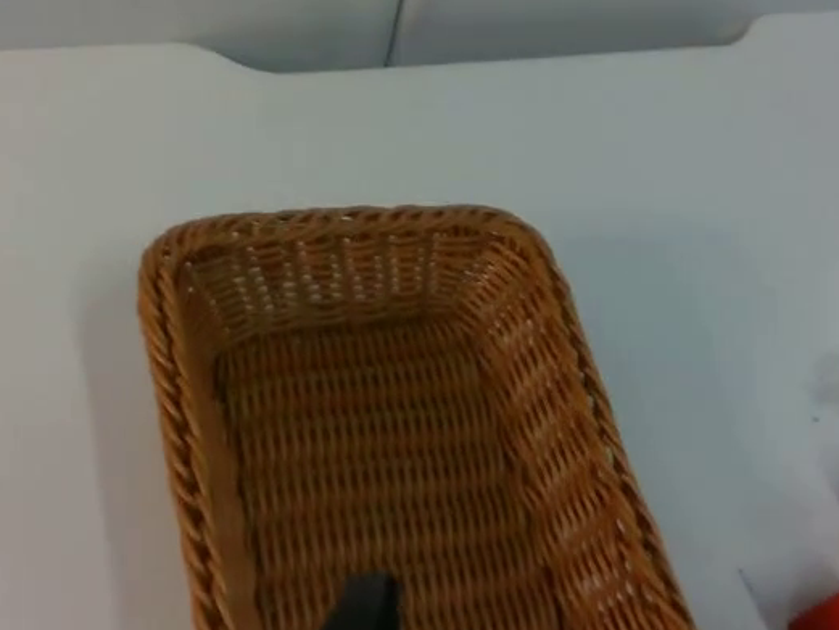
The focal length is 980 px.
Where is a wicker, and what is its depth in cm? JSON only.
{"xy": [384, 403], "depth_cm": 46.5}
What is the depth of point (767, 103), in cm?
68.6
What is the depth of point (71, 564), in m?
0.404
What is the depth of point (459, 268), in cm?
48.2
